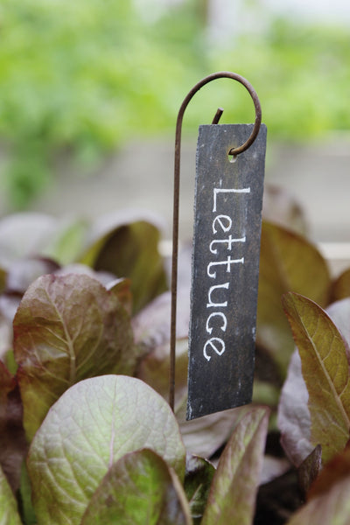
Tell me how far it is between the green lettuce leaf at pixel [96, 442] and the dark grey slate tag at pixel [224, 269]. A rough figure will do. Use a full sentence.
Going straight from the green lettuce leaf at pixel [96, 442] to the dark grey slate tag at pixel [224, 269] covers 109 mm.

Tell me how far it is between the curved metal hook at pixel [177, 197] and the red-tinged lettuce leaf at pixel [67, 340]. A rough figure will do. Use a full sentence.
Going straight from the curved metal hook at pixel [177, 197] to the red-tinged lettuce leaf at pixel [67, 340] covers 97 mm.

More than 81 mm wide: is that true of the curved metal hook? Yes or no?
No

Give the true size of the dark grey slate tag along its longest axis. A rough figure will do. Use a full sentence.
The length of the dark grey slate tag is about 148 mm.

